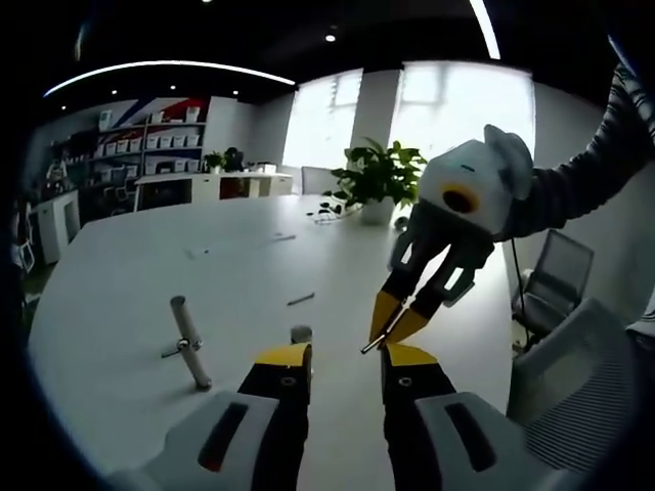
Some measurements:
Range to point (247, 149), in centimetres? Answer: Around 471.6 cm
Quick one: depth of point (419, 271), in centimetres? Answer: Around 17.6 cm
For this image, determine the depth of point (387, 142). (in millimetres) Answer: Around 2530 mm
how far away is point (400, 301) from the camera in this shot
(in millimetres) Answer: Around 171 mm
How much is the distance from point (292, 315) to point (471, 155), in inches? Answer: Around 11.0 in
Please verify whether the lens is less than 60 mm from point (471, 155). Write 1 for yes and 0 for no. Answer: 0
